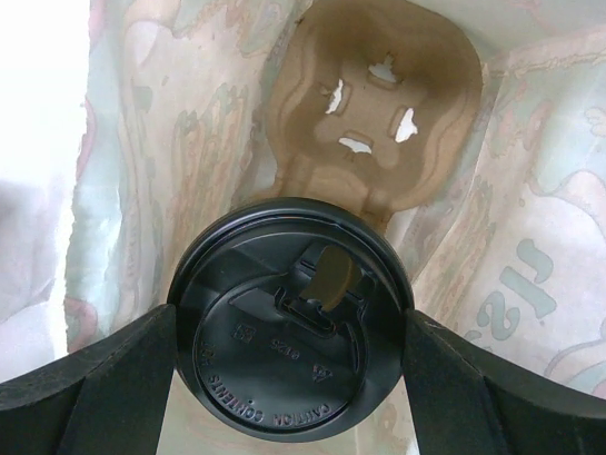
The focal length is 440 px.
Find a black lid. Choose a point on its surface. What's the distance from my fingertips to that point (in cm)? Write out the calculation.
Where the fingertips would meet: at (288, 317), depth ≈ 14.9 cm
Black lid: at (290, 294), depth ≈ 13.8 cm
Forward = object depth - fingertip depth = 13.8 - 14.9 = -1.1 cm
Right of the fingertips ≈ 0.1 cm
Down from the fingertips ≈ -0.9 cm
Distance = √(forward² + right² + down²) = √((-1.1)² + 0.1² + (-0.9)²) = 1.4 cm
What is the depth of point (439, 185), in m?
0.234
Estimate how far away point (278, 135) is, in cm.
22.4
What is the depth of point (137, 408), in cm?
10.8
